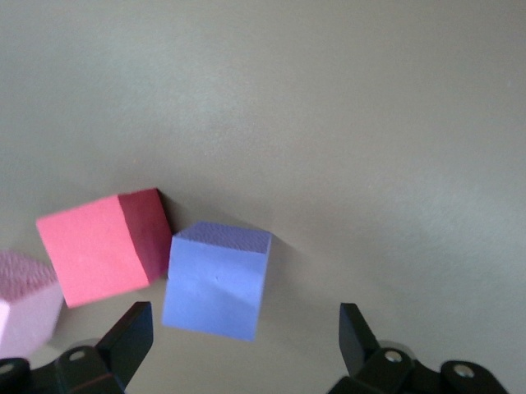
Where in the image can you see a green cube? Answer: I don't see a green cube.
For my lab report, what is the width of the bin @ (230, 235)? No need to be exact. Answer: I don't see the bin anywhere in the frame.
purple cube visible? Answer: Yep
